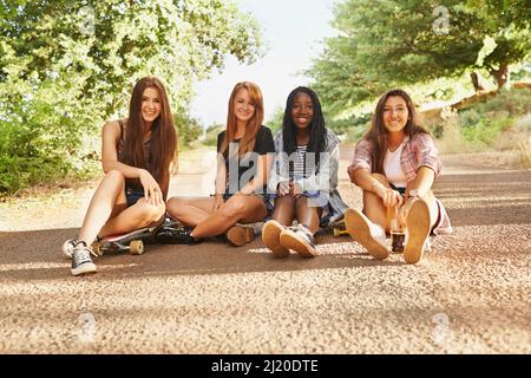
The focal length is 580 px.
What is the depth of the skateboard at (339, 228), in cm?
446.1
